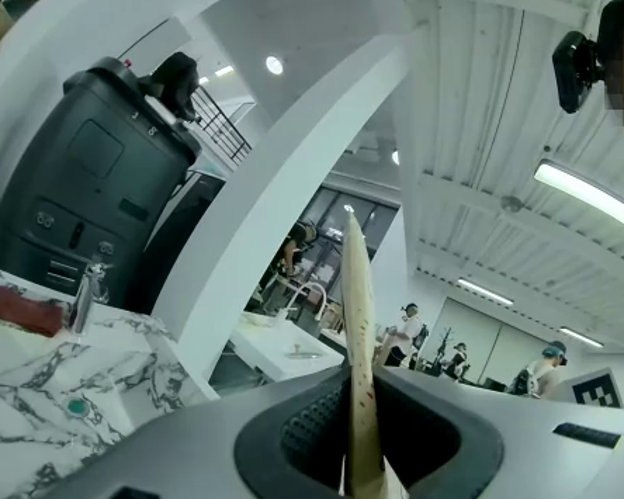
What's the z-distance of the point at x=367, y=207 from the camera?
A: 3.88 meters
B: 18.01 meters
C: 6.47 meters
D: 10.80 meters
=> C
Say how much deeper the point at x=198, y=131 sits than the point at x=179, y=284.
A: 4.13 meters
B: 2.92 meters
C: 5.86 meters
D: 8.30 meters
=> A
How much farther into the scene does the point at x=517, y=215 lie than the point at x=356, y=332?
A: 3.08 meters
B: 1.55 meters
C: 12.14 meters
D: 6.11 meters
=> B
